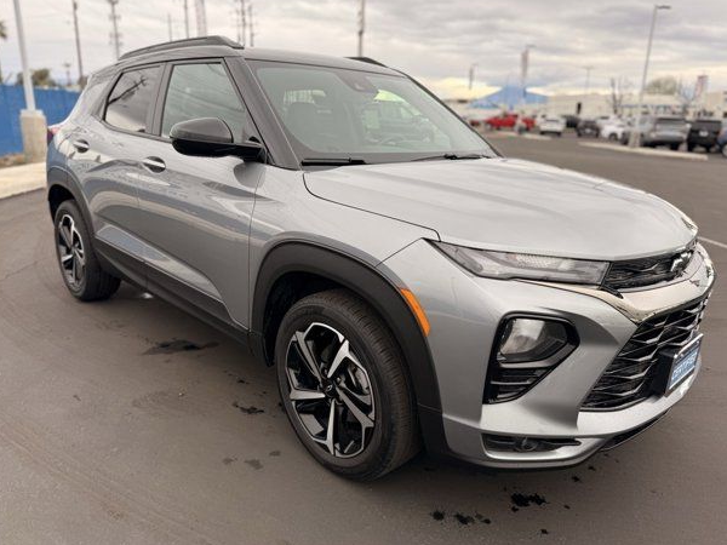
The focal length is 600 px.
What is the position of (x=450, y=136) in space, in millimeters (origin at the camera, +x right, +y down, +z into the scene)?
(507, -797, 3498)

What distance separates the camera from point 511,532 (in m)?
2.28

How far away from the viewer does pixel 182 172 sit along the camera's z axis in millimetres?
3080

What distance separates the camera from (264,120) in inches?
108

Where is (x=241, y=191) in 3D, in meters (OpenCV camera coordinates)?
(-0.55, -0.37, 2.71)

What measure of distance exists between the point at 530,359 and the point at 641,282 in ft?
1.65

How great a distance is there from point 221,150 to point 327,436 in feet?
4.32

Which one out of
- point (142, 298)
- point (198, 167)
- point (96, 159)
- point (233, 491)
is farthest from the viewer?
point (142, 298)

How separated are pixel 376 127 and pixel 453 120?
0.80m

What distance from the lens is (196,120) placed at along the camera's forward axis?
8.47 feet

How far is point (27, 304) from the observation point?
4.57m

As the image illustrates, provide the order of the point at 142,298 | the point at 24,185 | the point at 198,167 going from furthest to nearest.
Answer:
the point at 24,185 > the point at 142,298 > the point at 198,167

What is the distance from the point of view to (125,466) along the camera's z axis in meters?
2.59

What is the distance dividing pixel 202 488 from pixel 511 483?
132 centimetres

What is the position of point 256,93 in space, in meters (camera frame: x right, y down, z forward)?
(-0.51, -0.85, 2.85)

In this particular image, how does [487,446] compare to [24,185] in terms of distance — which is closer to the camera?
[487,446]

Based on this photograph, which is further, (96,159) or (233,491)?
(96,159)

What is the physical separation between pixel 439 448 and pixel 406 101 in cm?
223

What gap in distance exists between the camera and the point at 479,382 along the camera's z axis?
1958 mm

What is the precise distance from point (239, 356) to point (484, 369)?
7.11ft

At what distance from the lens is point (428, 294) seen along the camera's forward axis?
1.98 m

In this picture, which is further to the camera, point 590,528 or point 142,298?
point 142,298

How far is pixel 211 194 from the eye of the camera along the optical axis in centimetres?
287
